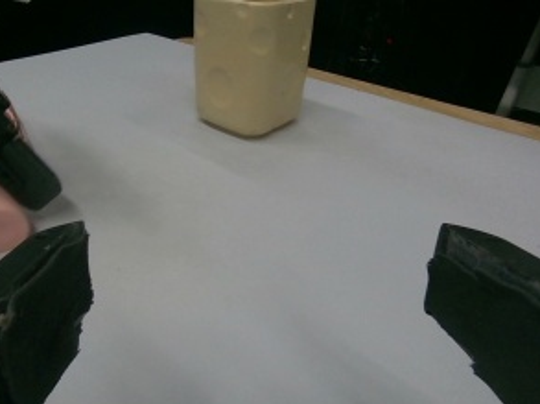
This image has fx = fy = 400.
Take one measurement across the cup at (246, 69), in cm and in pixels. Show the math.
Actual size ≈ 9.6 cm
Opposite edges: (196, 69), (306, 69)
Apparent size = 306 − 196 = 110 px
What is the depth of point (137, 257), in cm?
23.3
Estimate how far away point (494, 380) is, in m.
0.07
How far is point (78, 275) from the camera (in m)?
0.09
